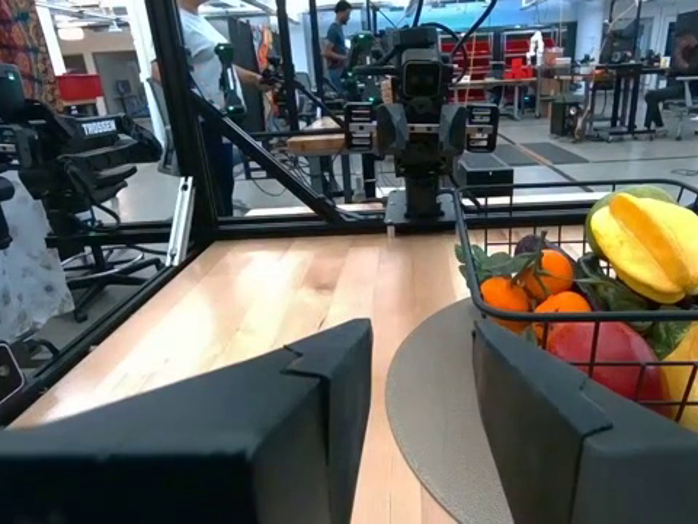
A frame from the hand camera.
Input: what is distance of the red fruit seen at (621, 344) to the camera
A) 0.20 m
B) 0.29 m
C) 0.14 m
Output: B)
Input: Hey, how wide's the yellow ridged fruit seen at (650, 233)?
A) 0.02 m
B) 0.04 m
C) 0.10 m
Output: C)
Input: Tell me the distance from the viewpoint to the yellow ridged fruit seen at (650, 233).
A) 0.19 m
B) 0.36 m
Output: B)
